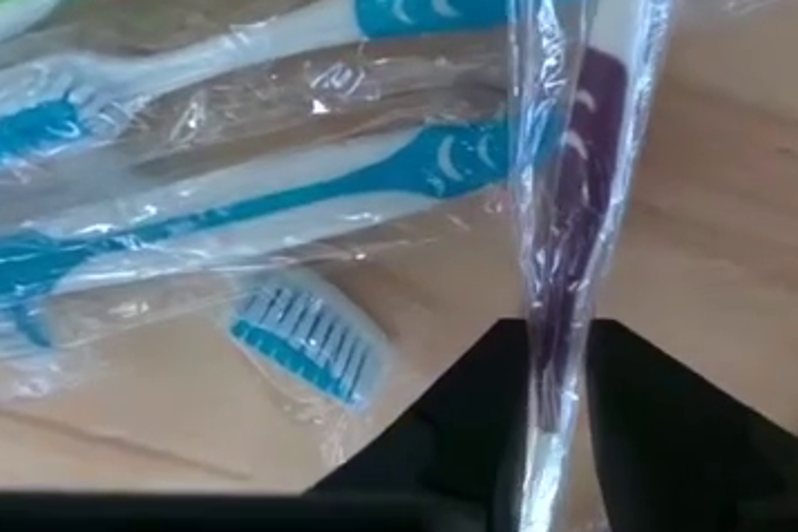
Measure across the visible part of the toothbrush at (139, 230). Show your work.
True span: about 1.3 cm
Endpoints: (131, 197), (151, 275)
Apparent span = sqrt((151 - 131)^2 + (275 - 197)^2) = 81 px
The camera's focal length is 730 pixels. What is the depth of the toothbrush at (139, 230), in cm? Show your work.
Distance = focal length * true span / apparent span = 730 * 1.3 / 81 = 11.7 cm
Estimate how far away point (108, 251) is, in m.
0.107
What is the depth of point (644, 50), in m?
0.097
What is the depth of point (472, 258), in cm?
12.1
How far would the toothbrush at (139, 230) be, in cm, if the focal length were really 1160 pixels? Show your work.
Distance = focal length * true span / apparent span = 1160 * 1.3 / 81 = 18.6 cm
